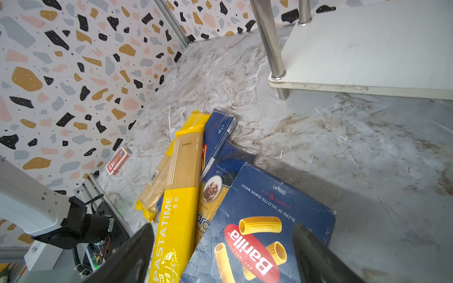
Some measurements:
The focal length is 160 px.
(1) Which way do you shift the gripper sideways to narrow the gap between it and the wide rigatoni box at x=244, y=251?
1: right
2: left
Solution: 1: right
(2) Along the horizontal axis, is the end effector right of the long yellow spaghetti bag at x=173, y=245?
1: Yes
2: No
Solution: 1: Yes
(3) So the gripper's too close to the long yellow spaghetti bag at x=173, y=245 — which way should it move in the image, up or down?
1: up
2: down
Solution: 1: up
